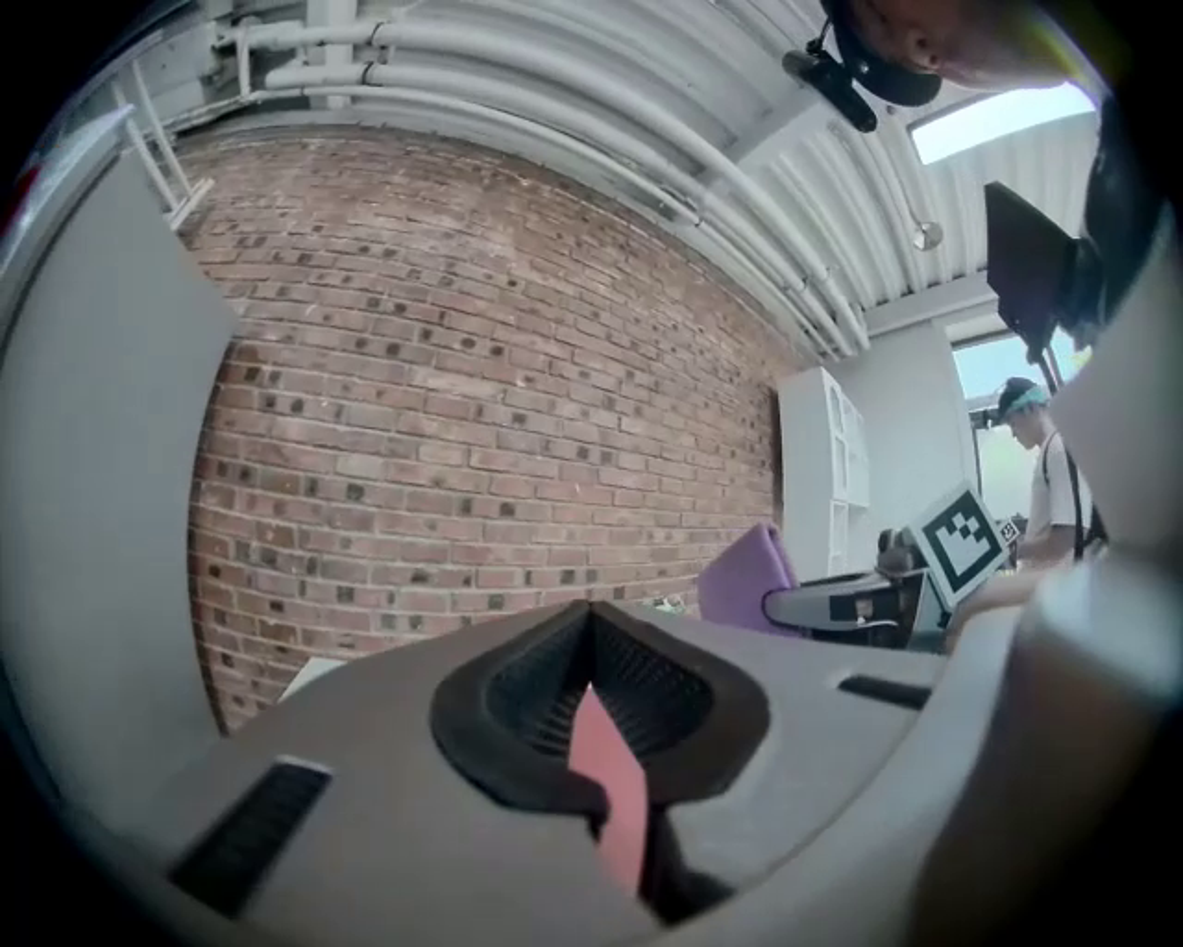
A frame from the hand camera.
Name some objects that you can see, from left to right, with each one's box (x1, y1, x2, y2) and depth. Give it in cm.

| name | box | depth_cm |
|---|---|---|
| purple chair | [697, 523, 799, 636] | 23.1 |
| white cabinet | [778, 368, 871, 581] | 104.5 |

